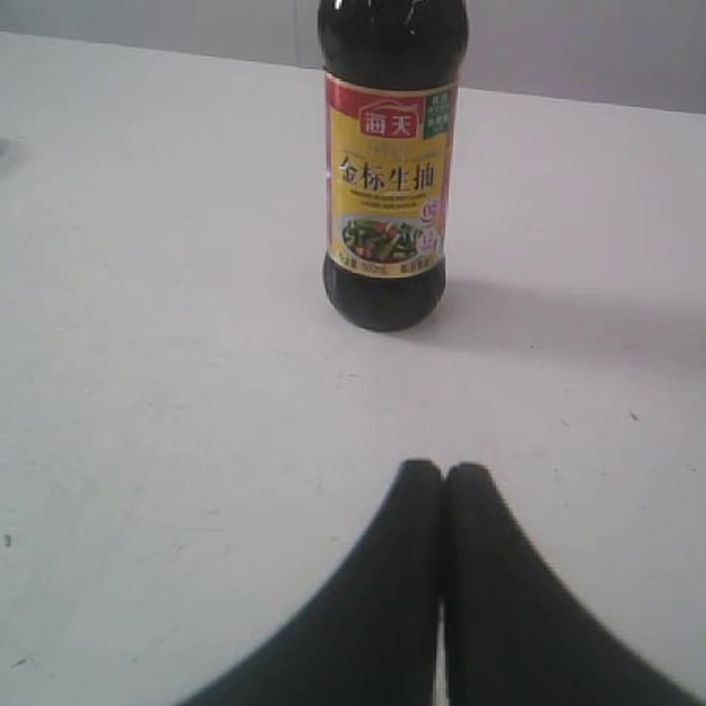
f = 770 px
Q1. What lateral correction lines the TCP up with the bottle @ (x=391, y=160)? (Unit: inches)
A1. 0.8 inches left

Q2. In gripper-forward terms, how far away is the bottle @ (x=391, y=160) from the tips? (Unit: inches)
A2. 9.5 inches

Q3. What is the up/down distance the TCP must travel in the tool frame to align with the bottle @ (x=391, y=160)? (Unit: inches)
A3. 0.7 inches up

